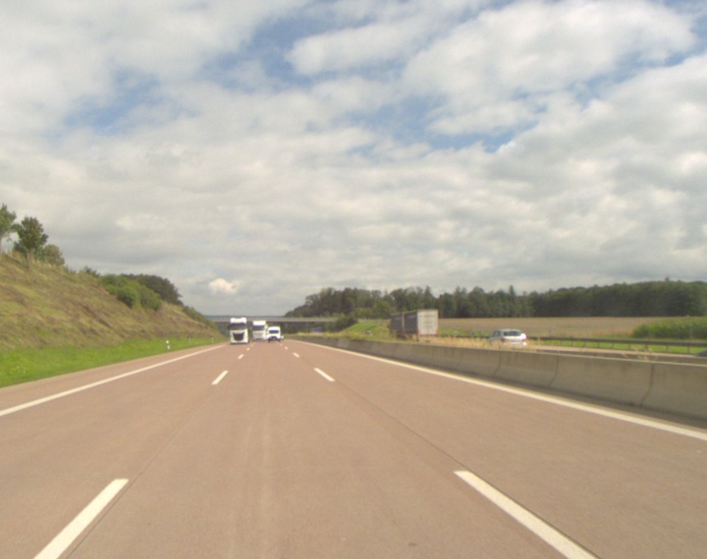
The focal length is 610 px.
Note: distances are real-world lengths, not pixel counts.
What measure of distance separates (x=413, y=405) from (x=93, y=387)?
10.5 meters

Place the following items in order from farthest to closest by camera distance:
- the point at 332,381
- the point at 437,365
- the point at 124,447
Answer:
the point at 437,365 > the point at 332,381 > the point at 124,447

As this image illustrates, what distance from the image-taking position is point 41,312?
4258 cm

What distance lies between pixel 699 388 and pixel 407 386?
7.71 meters

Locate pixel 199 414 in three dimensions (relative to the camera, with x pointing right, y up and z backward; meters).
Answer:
(-3.16, -2.72, -11.81)

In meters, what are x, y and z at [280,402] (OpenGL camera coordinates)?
(-1.75, -2.80, -13.60)

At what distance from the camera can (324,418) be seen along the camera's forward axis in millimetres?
11103

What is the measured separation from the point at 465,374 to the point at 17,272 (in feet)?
153

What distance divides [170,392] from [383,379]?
6.71 m

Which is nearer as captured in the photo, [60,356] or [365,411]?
[365,411]

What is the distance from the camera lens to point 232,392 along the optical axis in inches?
624

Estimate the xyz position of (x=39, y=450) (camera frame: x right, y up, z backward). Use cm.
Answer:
(-464, -249, -820)

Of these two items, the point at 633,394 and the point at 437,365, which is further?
the point at 437,365

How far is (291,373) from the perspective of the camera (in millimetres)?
22093

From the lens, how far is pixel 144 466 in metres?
7.20

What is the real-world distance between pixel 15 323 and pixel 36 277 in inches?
926

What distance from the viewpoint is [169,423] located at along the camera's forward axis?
1061 cm

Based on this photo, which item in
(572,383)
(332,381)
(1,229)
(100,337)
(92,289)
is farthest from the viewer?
(92,289)

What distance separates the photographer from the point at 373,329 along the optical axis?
44.2 metres

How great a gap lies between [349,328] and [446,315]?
23.8m

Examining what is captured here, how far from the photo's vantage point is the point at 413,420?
1083cm

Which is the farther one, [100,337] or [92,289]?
[92,289]

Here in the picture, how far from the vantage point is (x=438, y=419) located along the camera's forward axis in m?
11.0
